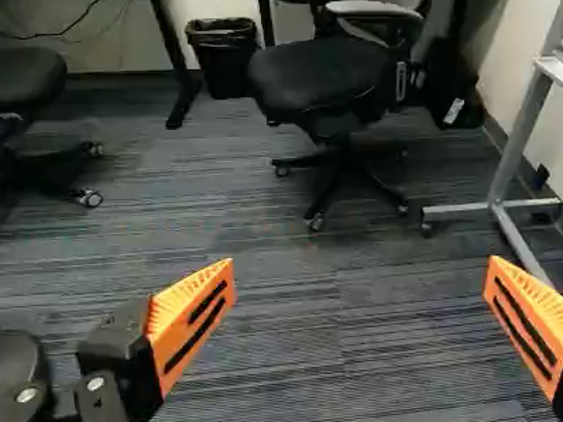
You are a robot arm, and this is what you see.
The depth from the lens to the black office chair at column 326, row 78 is 39.5 in.
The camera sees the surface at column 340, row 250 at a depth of 47.6 in.
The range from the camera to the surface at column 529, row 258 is 36.8 in.
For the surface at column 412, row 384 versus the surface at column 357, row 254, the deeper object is the surface at column 357, row 254.
